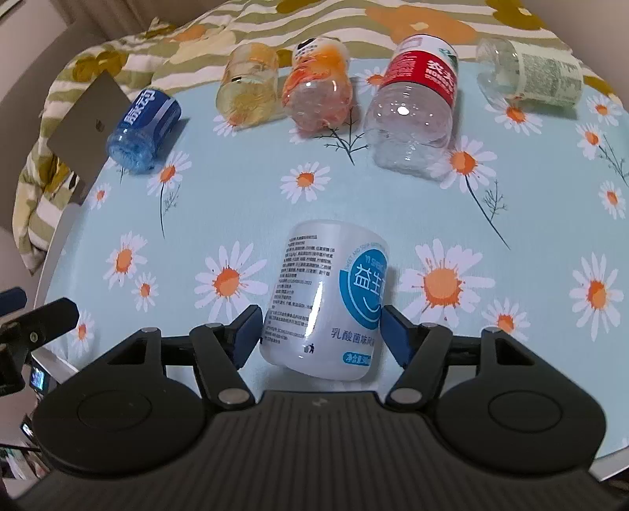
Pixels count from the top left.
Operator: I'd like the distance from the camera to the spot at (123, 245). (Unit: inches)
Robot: 10.2 inches
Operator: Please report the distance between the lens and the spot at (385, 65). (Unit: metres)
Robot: 0.275 metres
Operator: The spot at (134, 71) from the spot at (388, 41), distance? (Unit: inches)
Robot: 33.5 inches
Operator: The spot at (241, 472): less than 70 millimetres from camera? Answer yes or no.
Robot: Yes
